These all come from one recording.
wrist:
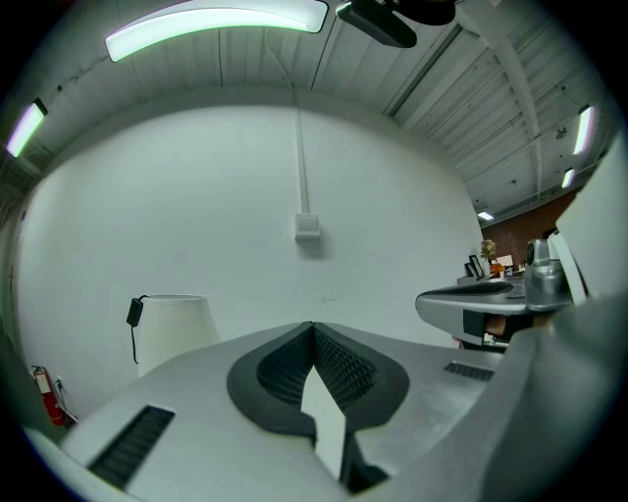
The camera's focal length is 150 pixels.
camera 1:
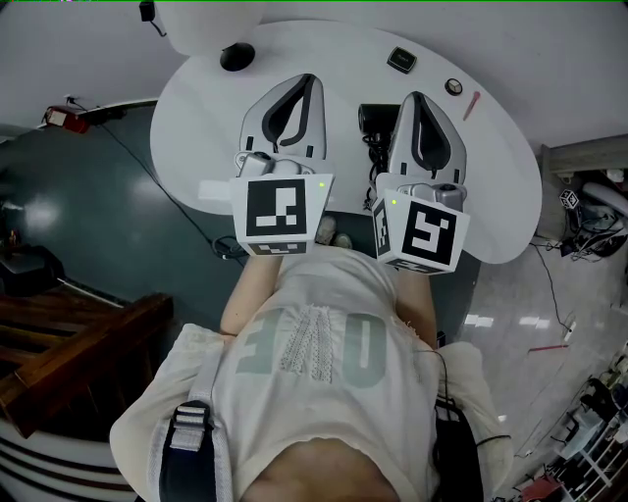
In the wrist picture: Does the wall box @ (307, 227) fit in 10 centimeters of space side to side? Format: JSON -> {"estimate": true}
